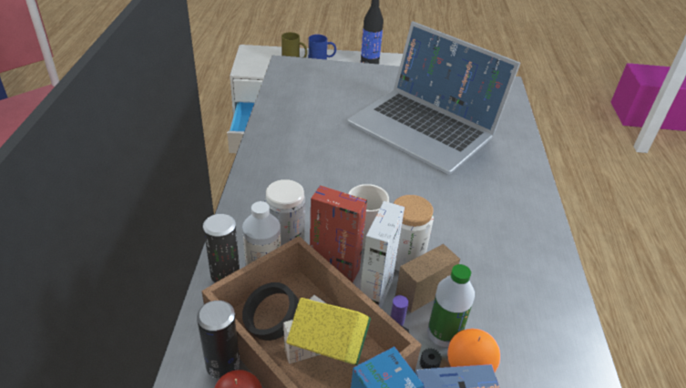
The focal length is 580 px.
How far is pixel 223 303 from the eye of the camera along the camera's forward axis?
846 millimetres

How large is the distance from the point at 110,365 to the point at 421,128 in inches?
36.12

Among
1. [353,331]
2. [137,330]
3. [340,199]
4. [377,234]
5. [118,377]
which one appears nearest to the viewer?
[353,331]

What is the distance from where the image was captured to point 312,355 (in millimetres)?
932

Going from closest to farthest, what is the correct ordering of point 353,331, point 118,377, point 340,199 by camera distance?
point 353,331 → point 340,199 → point 118,377

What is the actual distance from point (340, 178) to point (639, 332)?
1.394 m

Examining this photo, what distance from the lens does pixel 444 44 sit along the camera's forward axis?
56.82 inches

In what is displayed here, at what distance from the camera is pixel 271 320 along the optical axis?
98.7 cm

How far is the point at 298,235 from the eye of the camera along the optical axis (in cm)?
109.1

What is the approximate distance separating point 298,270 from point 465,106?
65.7 cm

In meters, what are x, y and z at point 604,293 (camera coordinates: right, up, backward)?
(0.985, -0.376, -2.157)

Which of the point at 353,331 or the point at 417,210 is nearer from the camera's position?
the point at 353,331

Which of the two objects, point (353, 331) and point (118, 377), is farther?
point (118, 377)

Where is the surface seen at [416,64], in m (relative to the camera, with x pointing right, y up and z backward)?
(0.193, 0.340, -1.506)

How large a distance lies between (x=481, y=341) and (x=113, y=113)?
0.866m

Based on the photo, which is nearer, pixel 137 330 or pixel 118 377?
pixel 118 377

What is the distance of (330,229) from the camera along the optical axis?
0.994 meters

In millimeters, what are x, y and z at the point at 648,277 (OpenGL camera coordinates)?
(1192, -326, -2232)

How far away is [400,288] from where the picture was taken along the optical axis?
1015mm

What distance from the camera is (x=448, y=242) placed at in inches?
45.44

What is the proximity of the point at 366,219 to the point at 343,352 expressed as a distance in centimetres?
32.1

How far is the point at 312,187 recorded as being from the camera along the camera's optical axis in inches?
49.70

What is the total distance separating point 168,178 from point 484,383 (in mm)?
1088
